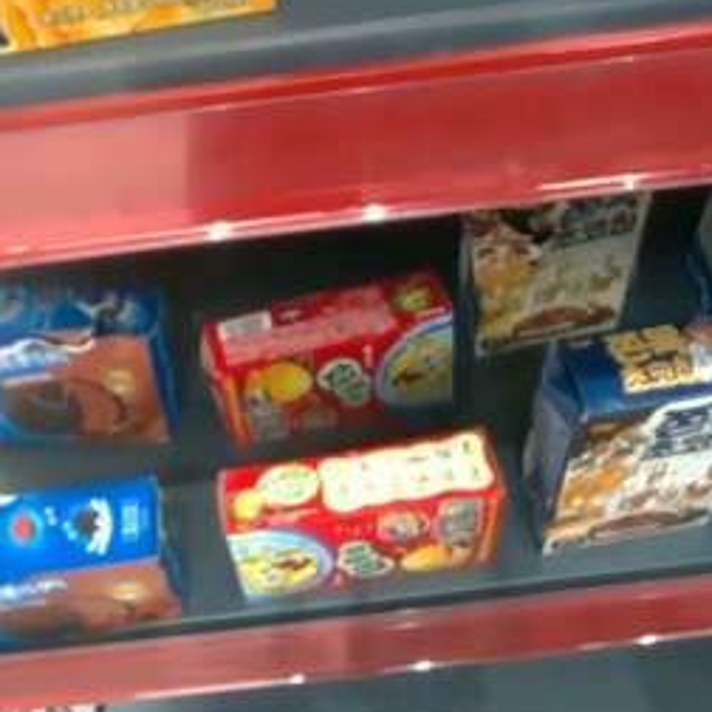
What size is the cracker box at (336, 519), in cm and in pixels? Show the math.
True size: about 14.1 cm
Edge pixels: (227, 537), (503, 492)
Size in pixels = sqrt((503 - 227)^2 + (537 - 492)^2) = 280 px
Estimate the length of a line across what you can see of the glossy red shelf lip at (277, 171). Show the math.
True size: about 3.9 cm
Edge pixels: (267, 79), (285, 231)
Size in pixels = sqrt((285 - 267)^2 + (231 - 79)^2) = 153 px
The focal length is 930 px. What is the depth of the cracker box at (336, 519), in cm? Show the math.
Depth = focal length * true size / size in pixels = 930 * 14.1 / 280 = 46.8 cm
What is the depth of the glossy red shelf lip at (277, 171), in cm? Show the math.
Depth = focal length * true size / size in pixels = 930 * 3.9 / 153 = 23.7 cm
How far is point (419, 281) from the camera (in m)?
0.546
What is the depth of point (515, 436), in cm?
56.0
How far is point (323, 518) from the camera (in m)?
0.463
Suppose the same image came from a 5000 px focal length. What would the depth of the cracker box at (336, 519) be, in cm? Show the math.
Depth = focal length * true size / size in pixels = 5000 * 14.1 / 280 = 251.8 cm
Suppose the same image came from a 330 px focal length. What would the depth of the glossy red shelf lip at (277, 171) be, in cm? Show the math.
Depth = focal length * true size / size in pixels = 330 * 3.9 / 153 = 8.4 cm
